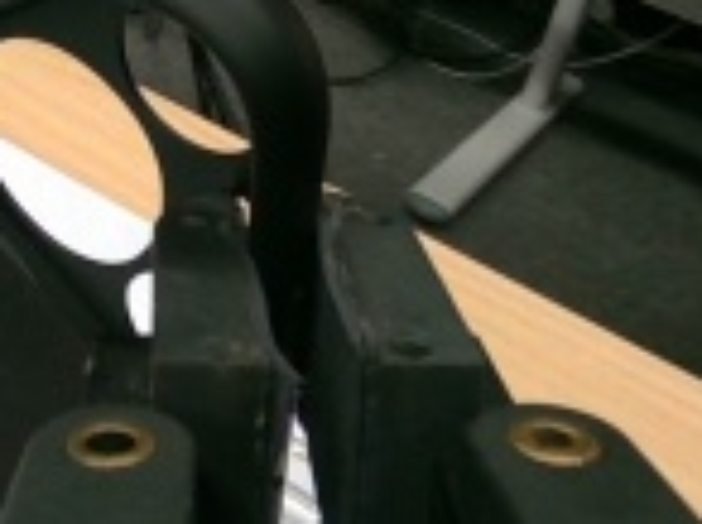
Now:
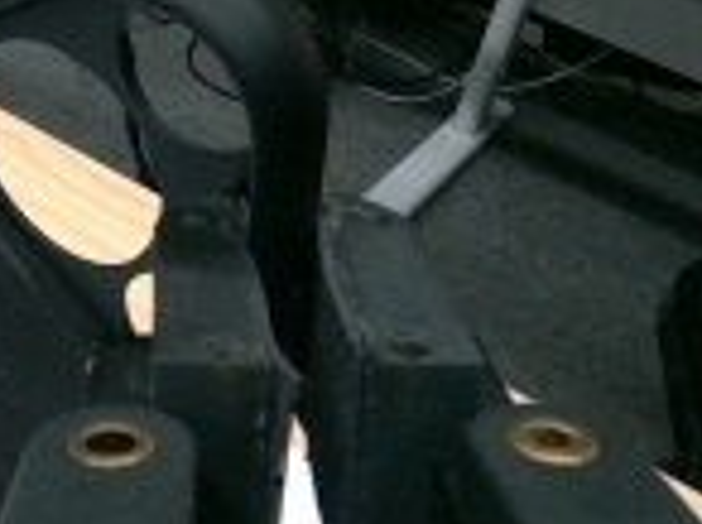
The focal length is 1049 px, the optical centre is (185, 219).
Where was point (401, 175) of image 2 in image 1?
[468, 151]
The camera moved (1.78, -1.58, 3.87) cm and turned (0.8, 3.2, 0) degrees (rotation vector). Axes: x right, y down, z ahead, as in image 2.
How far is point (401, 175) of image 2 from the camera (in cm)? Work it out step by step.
In image 1: (468, 151)
Lens distortion: small
With the camera's turn undone = (468, 151) rotated by (-0.8, -3.2, 0) degrees = (406, 167)
Shift in y = 167 - 175 = -8 px, too small to triangulate
Depth by eye ≈ 157.0 cm
